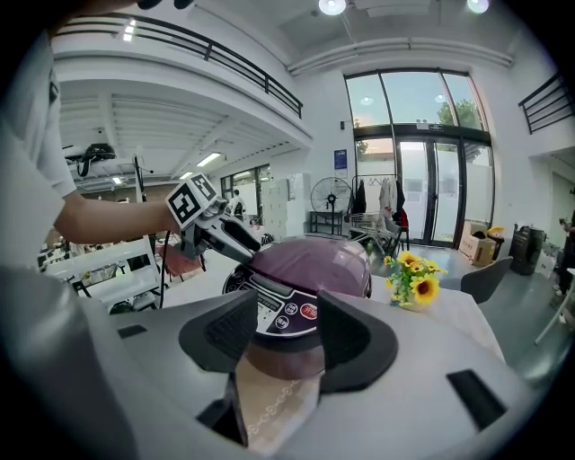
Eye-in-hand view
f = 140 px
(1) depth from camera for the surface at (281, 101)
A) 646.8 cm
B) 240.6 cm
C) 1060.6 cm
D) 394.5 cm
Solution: B) 240.6 cm
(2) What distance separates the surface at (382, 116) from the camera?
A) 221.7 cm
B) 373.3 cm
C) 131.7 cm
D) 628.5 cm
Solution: A) 221.7 cm
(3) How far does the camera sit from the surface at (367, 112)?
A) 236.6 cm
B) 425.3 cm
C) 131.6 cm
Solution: A) 236.6 cm
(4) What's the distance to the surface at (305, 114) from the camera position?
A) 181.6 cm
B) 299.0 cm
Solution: B) 299.0 cm
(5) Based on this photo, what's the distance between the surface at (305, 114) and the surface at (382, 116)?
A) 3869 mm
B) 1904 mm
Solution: B) 1904 mm
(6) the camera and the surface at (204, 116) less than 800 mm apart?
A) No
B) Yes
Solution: A) No
